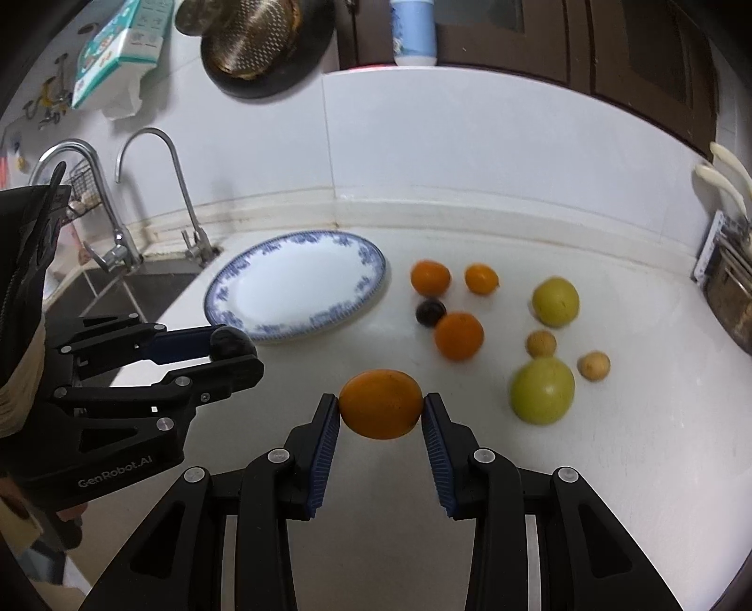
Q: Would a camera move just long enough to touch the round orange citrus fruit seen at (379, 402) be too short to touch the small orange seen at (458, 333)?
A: yes
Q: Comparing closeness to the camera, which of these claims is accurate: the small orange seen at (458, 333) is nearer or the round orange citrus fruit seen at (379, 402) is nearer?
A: the round orange citrus fruit is nearer
